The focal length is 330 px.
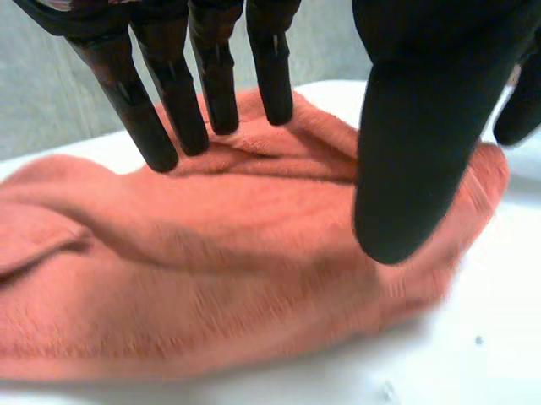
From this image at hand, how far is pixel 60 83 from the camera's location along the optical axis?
0.575 metres

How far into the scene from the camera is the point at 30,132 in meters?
0.569

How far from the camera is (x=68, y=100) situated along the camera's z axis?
1.935 ft

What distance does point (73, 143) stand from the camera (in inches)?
24.03

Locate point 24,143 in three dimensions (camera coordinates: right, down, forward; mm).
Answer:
(-427, -108, 568)

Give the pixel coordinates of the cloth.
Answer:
[211,270]

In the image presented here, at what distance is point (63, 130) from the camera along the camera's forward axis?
599mm

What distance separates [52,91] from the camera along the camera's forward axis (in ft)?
1.877

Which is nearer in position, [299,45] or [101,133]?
[101,133]

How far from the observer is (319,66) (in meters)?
0.936

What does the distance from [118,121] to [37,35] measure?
7.06 inches

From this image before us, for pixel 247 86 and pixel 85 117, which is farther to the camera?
pixel 247 86

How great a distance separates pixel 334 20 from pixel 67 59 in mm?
685

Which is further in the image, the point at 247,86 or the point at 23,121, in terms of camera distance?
the point at 247,86

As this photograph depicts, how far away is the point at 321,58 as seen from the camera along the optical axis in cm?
93.2

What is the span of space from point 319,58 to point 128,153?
0.646 metres

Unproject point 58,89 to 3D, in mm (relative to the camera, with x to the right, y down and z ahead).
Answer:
(-373, -203, 576)

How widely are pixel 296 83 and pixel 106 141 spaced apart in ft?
1.720
